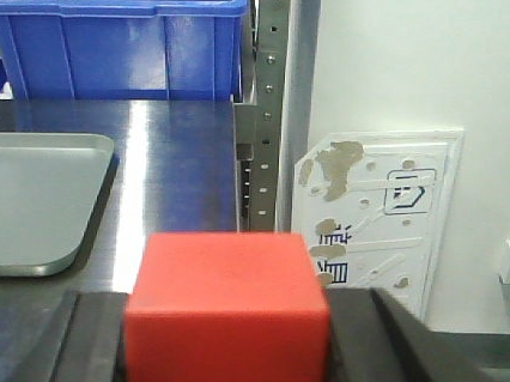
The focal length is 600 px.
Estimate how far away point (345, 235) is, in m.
1.17
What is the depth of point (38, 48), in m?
0.79
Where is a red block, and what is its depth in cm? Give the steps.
Pixel: (228, 309)
Edges: (126, 355), (325, 355)
Size in pixels = 325 - 126 = 199 px
Physical size ≈ 3.0 cm
Distance = focal length * physical size / size in pixels = 600 * 3.0 / 199 = 9.0 cm
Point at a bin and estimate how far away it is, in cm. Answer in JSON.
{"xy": [156, 34], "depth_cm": 77.4}
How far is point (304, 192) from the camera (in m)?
1.11
